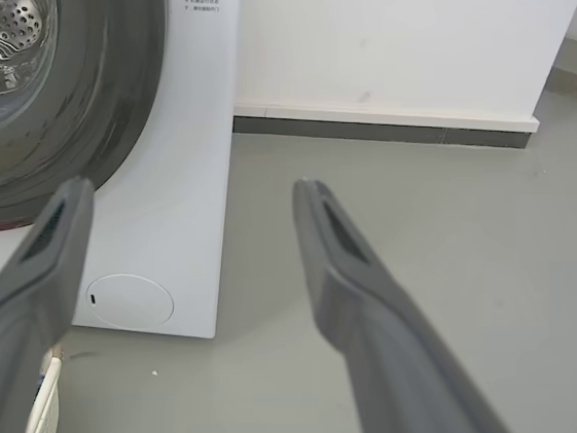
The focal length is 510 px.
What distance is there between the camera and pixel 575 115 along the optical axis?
55.20 inches

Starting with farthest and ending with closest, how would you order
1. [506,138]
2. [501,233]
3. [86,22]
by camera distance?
[506,138] > [501,233] > [86,22]

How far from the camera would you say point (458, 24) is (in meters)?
1.046

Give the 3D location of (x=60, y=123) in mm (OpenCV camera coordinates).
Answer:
(-208, -84, 431)

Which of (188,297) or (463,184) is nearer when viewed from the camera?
(188,297)

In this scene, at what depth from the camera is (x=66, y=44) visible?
394 mm

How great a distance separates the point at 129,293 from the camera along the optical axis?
626 mm

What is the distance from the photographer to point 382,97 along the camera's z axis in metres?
1.136

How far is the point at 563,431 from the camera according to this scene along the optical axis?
0.714m

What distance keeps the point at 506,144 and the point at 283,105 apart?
50.7cm

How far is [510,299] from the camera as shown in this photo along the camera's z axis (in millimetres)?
877

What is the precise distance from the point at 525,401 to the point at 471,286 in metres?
0.197

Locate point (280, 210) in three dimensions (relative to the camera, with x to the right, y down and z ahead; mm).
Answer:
(-20, -12, 960)

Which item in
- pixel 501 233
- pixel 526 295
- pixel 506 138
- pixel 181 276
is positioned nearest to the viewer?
pixel 181 276

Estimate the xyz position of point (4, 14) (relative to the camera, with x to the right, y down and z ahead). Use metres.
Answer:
(-0.270, -0.193, 0.430)

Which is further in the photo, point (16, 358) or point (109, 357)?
point (109, 357)

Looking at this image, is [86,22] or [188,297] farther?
[188,297]

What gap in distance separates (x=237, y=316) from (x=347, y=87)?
0.585 meters

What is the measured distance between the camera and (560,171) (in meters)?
1.184

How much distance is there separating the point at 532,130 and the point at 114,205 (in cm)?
99.6

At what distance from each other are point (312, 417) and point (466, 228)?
493mm

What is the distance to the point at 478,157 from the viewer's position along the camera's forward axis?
3.916 ft

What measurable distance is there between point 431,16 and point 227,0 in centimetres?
74.2
